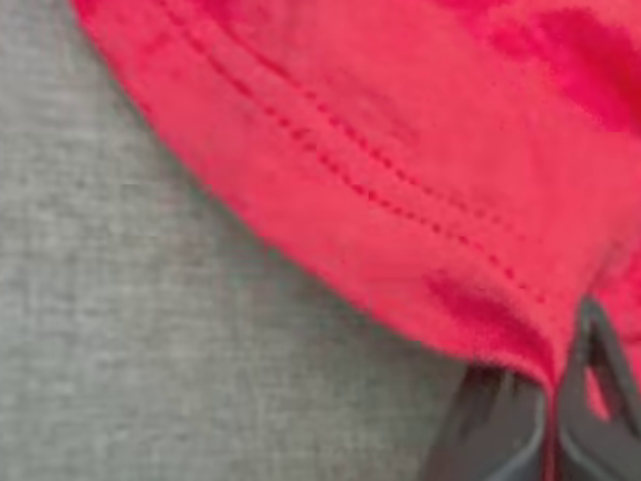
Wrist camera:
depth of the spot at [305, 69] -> 129 millimeters.
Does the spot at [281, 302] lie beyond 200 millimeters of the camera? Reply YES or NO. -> NO.
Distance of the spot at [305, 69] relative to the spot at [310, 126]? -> 10 millimeters.
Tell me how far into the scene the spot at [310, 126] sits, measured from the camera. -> 126 millimeters.
